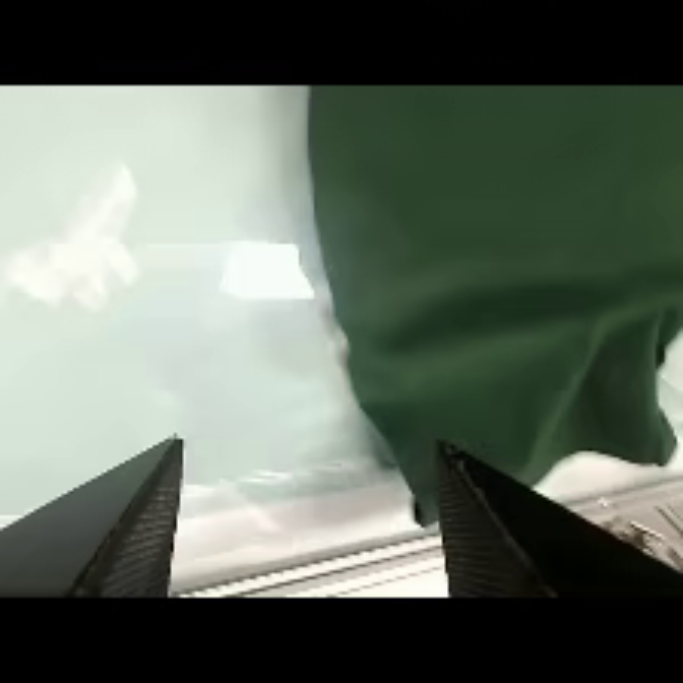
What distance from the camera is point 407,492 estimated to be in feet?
1.244

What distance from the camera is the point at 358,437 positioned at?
12.89 inches

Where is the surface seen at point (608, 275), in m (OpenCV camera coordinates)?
(0.125, -0.033, 0.316)

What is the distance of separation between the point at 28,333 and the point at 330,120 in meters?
0.110

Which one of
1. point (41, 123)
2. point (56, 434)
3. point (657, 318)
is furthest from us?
point (657, 318)

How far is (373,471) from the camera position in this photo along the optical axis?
0.351 m

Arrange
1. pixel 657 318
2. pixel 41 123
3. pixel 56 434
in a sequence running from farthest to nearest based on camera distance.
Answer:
1. pixel 657 318
2. pixel 56 434
3. pixel 41 123

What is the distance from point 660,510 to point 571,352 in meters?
0.247

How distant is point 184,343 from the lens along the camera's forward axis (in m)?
0.248

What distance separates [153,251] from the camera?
22.0cm

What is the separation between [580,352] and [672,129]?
0.326ft

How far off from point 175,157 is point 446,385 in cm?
15.8

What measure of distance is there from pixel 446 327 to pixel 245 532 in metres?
0.136

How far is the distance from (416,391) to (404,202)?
0.305 feet

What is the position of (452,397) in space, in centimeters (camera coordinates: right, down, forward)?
(5.8, 1.9, 31.7)

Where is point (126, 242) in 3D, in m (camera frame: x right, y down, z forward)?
(-0.056, -0.032, 0.214)

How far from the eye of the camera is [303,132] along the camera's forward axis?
21.5cm

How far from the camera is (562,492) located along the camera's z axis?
0.463 metres

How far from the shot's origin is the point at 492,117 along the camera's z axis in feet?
0.767

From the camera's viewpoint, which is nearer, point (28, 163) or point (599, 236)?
point (28, 163)

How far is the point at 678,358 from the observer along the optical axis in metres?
0.405

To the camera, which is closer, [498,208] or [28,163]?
[28,163]
